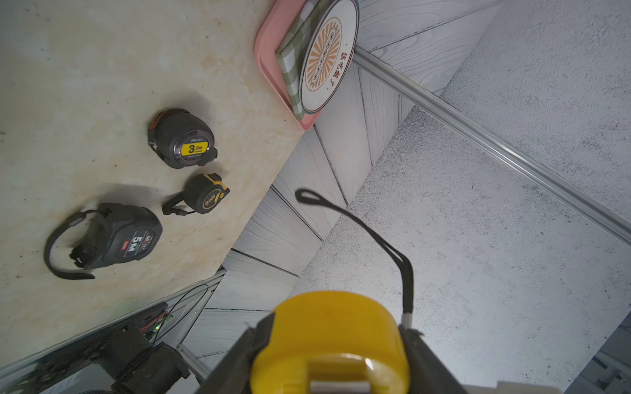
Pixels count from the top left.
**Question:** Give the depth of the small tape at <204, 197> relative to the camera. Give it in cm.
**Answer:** 34.1cm

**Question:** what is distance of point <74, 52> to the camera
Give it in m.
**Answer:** 0.168m

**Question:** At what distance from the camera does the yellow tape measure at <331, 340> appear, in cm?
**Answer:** 6.7cm

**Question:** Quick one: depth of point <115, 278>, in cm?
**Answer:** 33.6cm

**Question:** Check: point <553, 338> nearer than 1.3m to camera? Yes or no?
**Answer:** yes

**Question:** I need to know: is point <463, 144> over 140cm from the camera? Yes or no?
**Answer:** no

